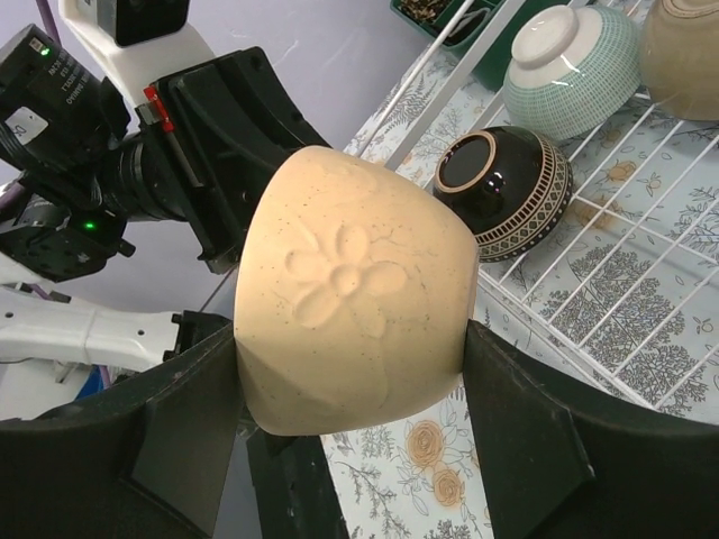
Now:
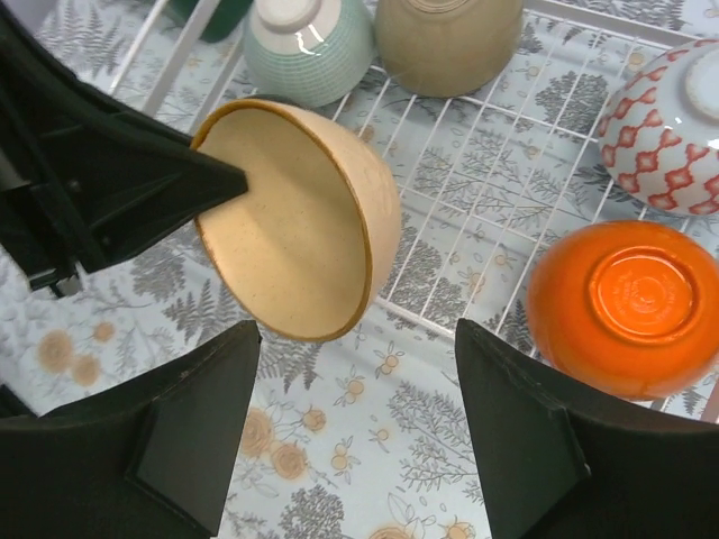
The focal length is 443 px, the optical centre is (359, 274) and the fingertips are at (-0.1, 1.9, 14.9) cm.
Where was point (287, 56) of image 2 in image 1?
[533, 90]
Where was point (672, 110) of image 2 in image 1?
out of view
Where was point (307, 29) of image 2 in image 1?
[558, 60]
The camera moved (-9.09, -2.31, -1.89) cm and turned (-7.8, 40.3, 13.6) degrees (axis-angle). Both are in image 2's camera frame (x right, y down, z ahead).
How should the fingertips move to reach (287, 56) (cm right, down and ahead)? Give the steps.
In image 1: (533, 90)
Lens distortion: small
Without the rotation = (533, 90) rotated by (7.8, -40.3, -13.6) degrees = (149, 9)
Shift in x = 149 − 287 = -138 px
Pixels from centre = 149 − 359 = -210 px
Depth = (focal length × move right − pixels from centre × move ahead) ÷ shift = (443 × (-9.09) − (-210) × (-1.89)) ÷ (-138) = (-4026.87 − 396.9) ÷ (-138) = -4423.77 ÷ (-138) = 32.1 cm
Right of the camera = (x − centre x) × depth ÷ focal length = (287 − 359) × 32.1 ÷ 443 = -5.2 cm
Down from the camera = (y − centre y) × depth ÷ focal length = (56 − 274) × 32.1 ÷ 443 = -15.8 cm
Offset = (right, down, depth) − fingertips = (-5.2, -15.8, 32.1) − (-0.1, 1.9, 14.9) = (-5.1, -17.7, 17.2) cm
If I closed now, would that point be between the fingertips? no
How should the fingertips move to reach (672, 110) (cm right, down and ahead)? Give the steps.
In image 1: out of view, so can't triangulate
Depth by eye ≈ 25.7 cm
Right of the camera ≈ 18.4 cm
Down from the camera ≈ -9.7 cm
Offset = (right, down, depth) − fingertips = (18.4, -9.7, 25.7) − (-0.1, 1.9, 14.9) = (18.5, -11.6, 10.8) cm
If I closed now, would that point be between the fingertips? no
